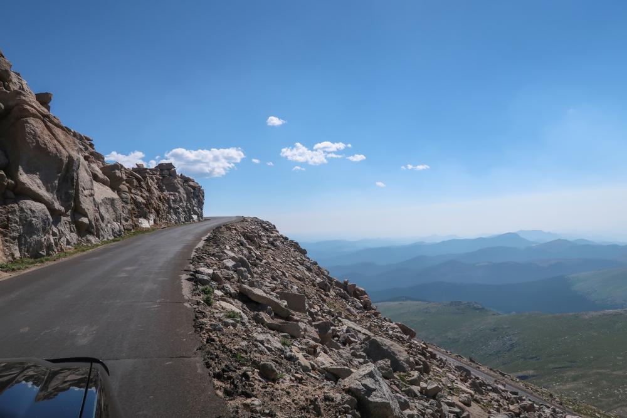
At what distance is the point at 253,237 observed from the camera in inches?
1162

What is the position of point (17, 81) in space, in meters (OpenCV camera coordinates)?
(-18.13, -7.81, 19.53)

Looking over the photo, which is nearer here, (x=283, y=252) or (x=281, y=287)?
(x=281, y=287)

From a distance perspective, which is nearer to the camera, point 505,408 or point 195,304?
point 195,304

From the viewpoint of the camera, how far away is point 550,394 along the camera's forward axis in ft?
113

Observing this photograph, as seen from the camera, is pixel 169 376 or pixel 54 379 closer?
pixel 54 379

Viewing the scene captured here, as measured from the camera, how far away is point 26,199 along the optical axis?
1684 cm

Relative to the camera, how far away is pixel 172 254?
18.0 metres

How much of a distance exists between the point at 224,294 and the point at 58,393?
27.6 ft

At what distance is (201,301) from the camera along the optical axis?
1016cm

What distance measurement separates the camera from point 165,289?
37.3 feet

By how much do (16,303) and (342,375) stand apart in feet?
34.3

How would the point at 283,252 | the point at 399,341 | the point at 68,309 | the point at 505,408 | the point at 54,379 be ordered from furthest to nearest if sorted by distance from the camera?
1. the point at 283,252
2. the point at 399,341
3. the point at 505,408
4. the point at 68,309
5. the point at 54,379

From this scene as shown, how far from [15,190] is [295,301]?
15800mm

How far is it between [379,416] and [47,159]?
22259 millimetres

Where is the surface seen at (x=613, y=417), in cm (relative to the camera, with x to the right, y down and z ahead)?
(3504, 2431, 3719)

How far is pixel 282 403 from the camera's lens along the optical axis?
5.86m

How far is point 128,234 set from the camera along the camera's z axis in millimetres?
28250

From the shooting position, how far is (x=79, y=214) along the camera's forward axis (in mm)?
21859

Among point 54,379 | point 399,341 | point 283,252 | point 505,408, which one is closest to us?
point 54,379

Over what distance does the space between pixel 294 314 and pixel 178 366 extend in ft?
22.2

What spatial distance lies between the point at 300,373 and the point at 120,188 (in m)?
31.6

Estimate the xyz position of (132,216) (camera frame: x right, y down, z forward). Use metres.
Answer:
(-18.08, 0.75, 31.83)
